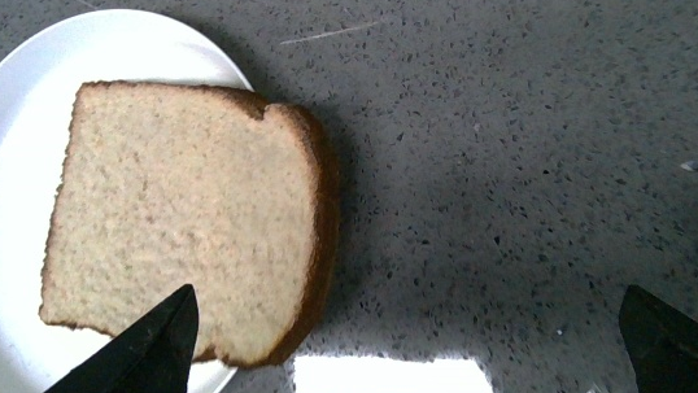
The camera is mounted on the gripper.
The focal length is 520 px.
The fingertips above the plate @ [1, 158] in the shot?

no

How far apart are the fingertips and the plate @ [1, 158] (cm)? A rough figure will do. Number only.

23

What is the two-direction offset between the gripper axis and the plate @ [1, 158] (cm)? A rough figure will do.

left 18 / down 4

